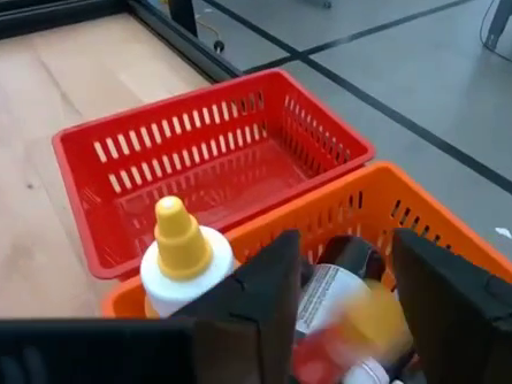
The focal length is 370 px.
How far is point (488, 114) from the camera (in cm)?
178.9
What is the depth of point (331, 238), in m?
0.20
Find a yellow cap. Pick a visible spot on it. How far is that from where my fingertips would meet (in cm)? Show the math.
Where the fingertips would meet: at (345, 242), depth ≈ 10.9 cm
Yellow cap: at (185, 252), depth ≈ 10.0 cm
Ahead = object depth - fingertip depth = 10.0 - 10.9 = -0.9 cm
Right of the fingertips ≈ -4.4 cm
Down from the fingertips ≈ 0.1 cm
Distance = √(ahead² + right² + down²) = √((-0.9)² + (-4.4)² + 0.1²) = 4.5 cm
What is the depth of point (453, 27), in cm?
247.4
